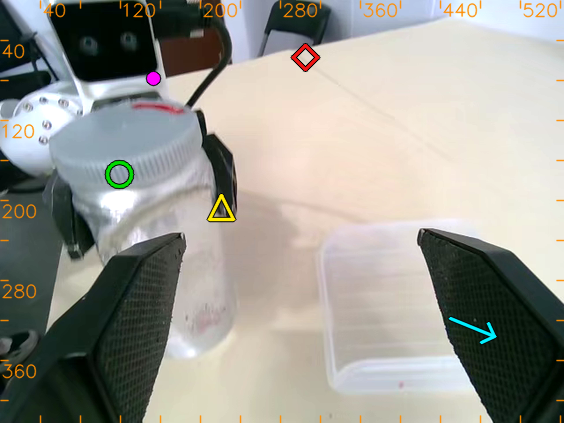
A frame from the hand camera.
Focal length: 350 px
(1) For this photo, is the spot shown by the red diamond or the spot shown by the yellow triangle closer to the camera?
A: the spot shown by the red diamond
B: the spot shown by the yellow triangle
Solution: B: the spot shown by the yellow triangle
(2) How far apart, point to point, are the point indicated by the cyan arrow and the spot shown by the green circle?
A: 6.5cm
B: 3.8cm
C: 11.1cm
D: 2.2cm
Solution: C: 11.1cm
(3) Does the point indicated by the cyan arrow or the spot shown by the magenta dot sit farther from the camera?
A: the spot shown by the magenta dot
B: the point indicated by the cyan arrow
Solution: A: the spot shown by the magenta dot
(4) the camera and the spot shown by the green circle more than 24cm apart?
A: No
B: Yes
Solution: A: No
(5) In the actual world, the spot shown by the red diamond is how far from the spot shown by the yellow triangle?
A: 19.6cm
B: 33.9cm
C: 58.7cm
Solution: C: 58.7cm
